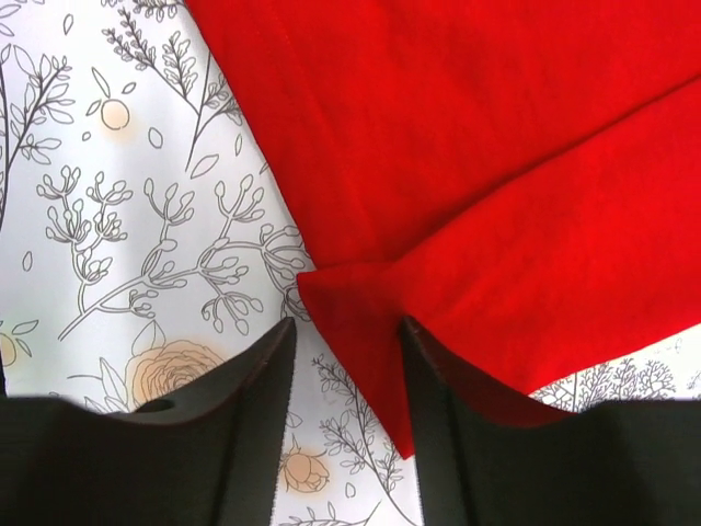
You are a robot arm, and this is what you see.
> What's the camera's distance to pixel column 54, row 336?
15.1 centimeters
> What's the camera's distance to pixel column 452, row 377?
9.0 centimeters
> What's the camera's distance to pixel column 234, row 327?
15.2 centimeters
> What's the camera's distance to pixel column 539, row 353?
15.3 centimeters
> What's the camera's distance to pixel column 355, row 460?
16.8 centimeters
